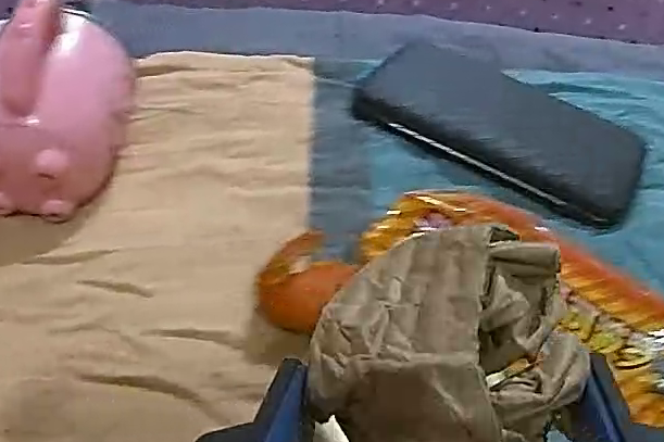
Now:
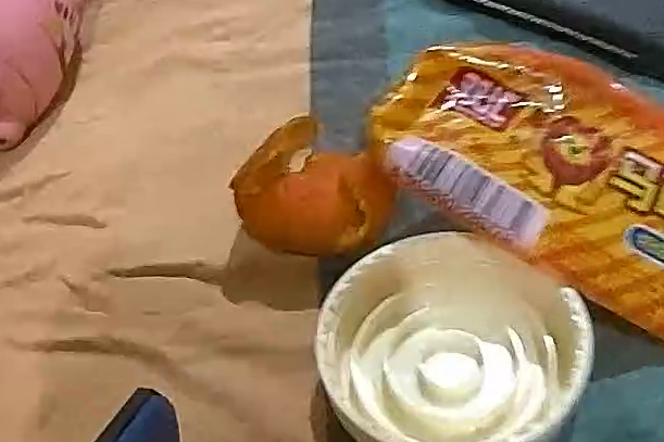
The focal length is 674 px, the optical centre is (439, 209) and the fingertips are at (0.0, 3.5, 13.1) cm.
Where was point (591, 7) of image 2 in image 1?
[533, 160]
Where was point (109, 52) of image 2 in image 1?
[144, 153]
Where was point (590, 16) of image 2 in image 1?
[531, 168]
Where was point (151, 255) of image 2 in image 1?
[187, 322]
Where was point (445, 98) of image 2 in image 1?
[415, 229]
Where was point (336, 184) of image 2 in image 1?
[333, 285]
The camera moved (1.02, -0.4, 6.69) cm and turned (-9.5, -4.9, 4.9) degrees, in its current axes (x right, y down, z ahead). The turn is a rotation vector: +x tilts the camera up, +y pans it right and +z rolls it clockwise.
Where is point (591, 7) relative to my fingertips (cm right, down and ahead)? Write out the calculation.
Match in image 1: (533, 160)
Lens distortion: too large to triangulate
Depth by eye ≈ 25.0 cm
Right of the camera ≈ 6.0 cm
Down from the camera ≈ -7.9 cm
Offset = (right, down, depth) - fingertips = (6.0, -7.9, 25.0) - (0.0, 3.5, 13.1) = (6.0, -11.4, 11.9) cm
Would closing now pinch that exact spot? no
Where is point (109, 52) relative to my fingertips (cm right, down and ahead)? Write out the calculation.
Match in image 1: (144, 153)
Lens distortion: too large to triangulate
Depth by eye ≈ 23.8 cm
Right of the camera ≈ -13.0 cm
Down from the camera ≈ -6.2 cm
Offset = (right, down, depth) - fingertips = (-13.0, -6.2, 23.8) - (0.0, 3.5, 13.1) = (-13.0, -9.7, 10.7) cm
Would closing now pinch that exact spot? no
